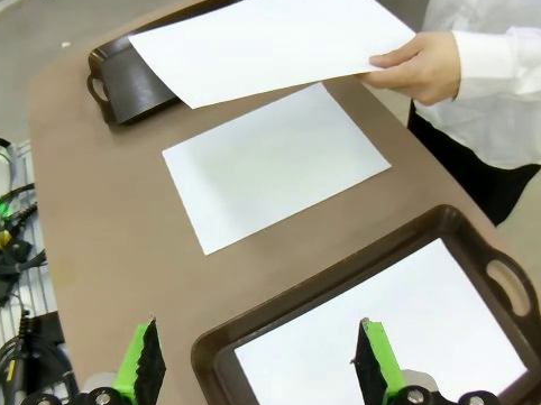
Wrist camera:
Work out whether the matching tray at (322, 283) or the surface at (433, 399) is the more distant one. Answer: the matching tray at (322, 283)
Q: distance between the surface at (128, 303) and the matching tray at (322, 283) (inches)? Answer: 10.2 in
Kindly provide the distance between the surface at (433, 399) and the surface at (196, 338). (in inches) Answer: 16.8 in
I want to know how far the surface at (220, 287) is from the camera. (in inches) Answer: 20.1 in
The surface at (196, 338) is how far from the camera (inches)? Answer: 18.9 in
How long would a straight line from the surface at (83, 93) to the surface at (220, 287) be (inches)? Answer: 21.1 in
Along the viewing direction, how far away is the surface at (91, 294) (inches)? Answer: 20.7 in
